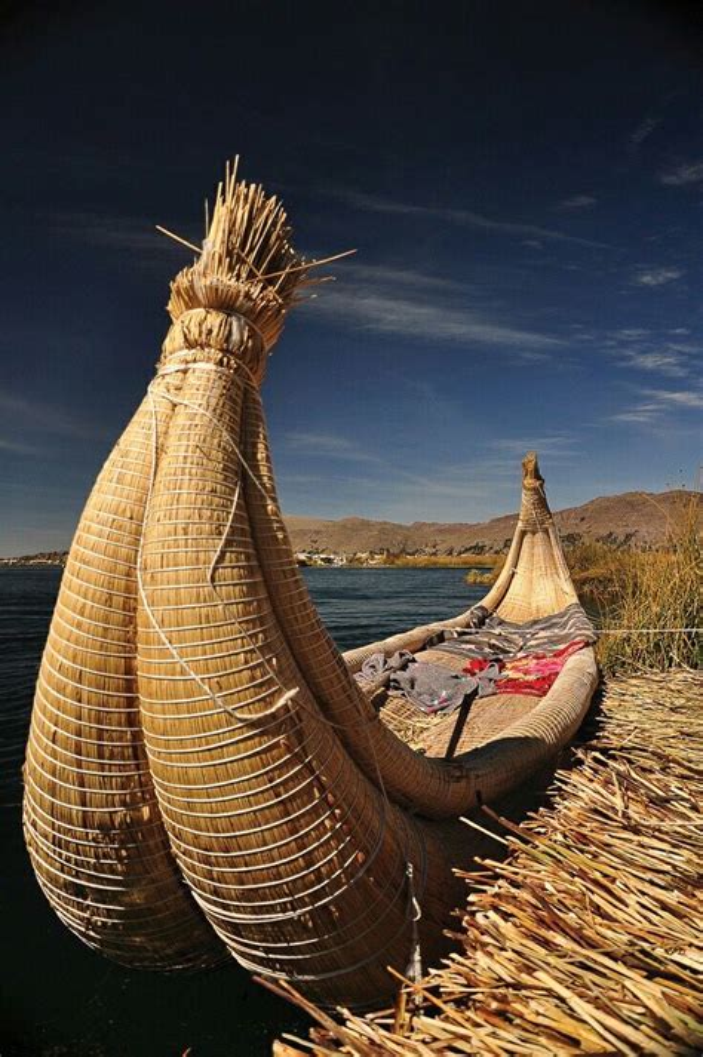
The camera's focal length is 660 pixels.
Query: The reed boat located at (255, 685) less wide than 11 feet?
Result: Yes
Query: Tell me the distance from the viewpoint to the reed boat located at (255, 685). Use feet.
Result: Approximately 4.9 feet.
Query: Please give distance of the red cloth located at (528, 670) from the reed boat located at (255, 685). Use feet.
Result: My estimate is 8.6 feet.
